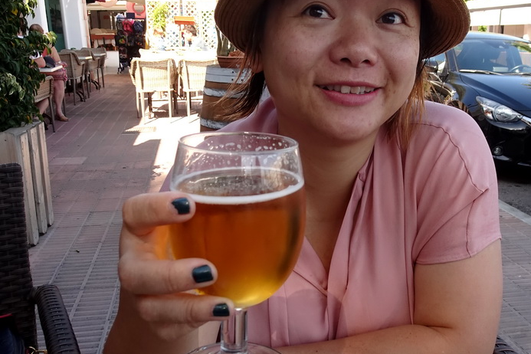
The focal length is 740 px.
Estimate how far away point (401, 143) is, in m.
0.80
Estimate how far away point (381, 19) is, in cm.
70.3
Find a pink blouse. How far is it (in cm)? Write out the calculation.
Location: (385, 231)
Edge pixels: (272, 345), (482, 134)
Size in pixels = √((482 - 272)² + (345 - 134)²) = 298 px
Physical size ≈ 30.7 cm
Distance = focal length × physical size / size in pixels = 740 × 30.7 / 298 = 76.2 cm
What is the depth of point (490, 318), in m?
0.70
